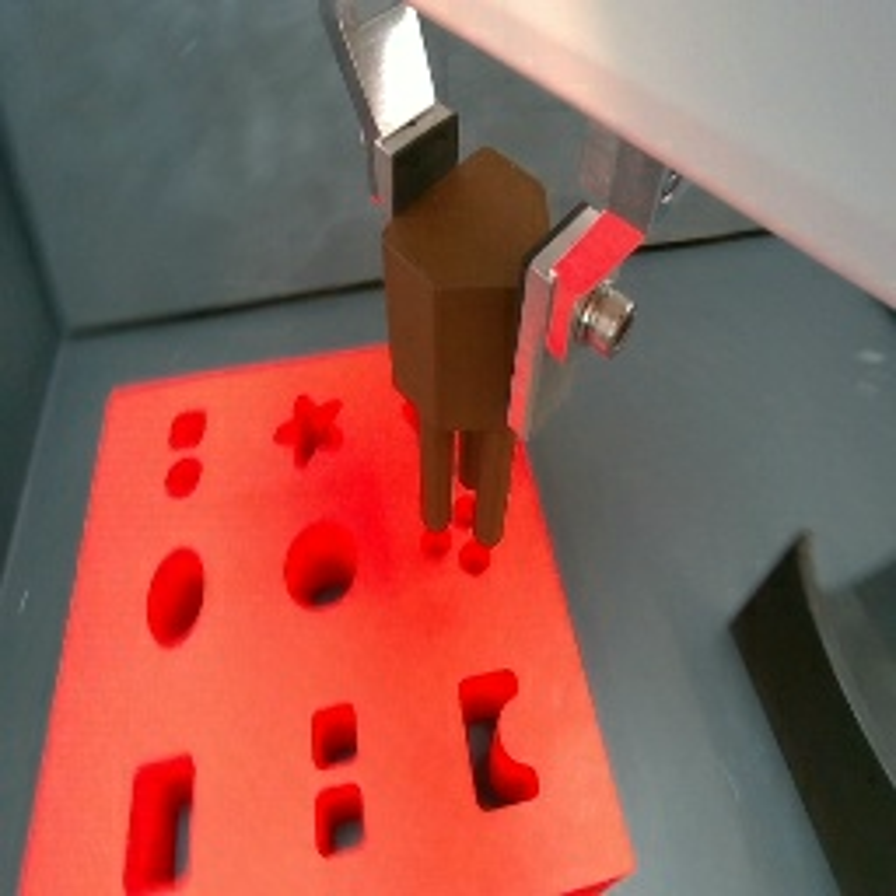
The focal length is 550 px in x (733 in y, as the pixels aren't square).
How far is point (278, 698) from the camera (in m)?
0.237
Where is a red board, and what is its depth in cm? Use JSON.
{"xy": [250, 754], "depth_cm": 22.6}
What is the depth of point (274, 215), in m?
0.411
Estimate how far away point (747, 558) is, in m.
0.329
